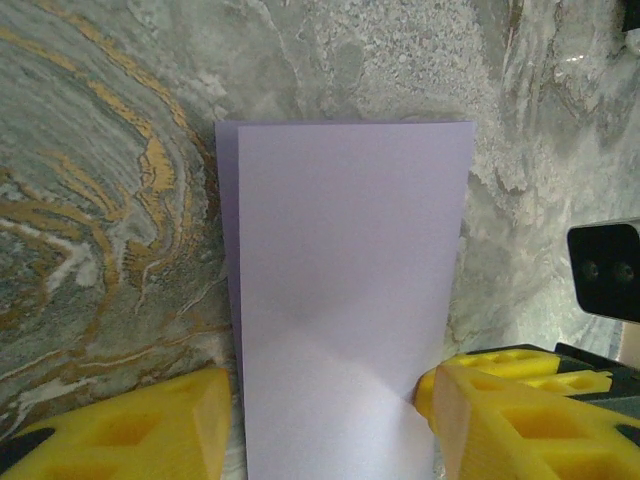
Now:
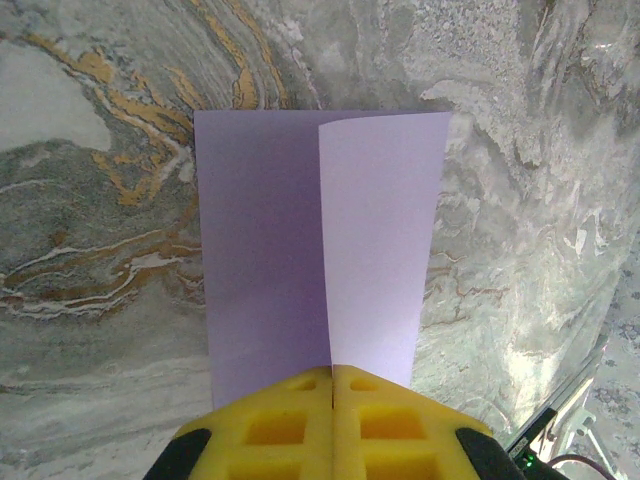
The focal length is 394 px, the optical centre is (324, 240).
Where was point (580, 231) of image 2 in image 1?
hidden
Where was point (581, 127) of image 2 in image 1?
[564, 144]
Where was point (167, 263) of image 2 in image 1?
[74, 388]
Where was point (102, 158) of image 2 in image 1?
out of view
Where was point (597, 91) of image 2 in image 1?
[575, 105]
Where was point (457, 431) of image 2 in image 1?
on the gripper
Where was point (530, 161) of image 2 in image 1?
[515, 187]
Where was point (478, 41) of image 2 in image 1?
[441, 70]
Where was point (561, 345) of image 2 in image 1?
hidden
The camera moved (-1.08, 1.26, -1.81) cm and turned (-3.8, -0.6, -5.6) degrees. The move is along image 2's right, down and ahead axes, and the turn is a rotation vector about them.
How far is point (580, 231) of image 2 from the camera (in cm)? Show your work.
In image 1: hidden, so can't triangulate
Depth by eye ~ 31.3 cm
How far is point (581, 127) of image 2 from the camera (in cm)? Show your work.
In image 1: (564, 144)
Lens distortion: small
Without the rotation = (564, 144) rotated by (3.8, 0.6, 5.6) degrees = (584, 140)
Shift in y = 140 - 127 = 13 px
Pixels from centre = 140 - 240 = -100 px
Depth = (focal length * move down - pixels from centre * move ahead) / shift = (394 * 1.26 - (-100) * (-1.81)) / 13 = (496.44 - 181) / 13 = 315.44 / 13 = 24.3 cm
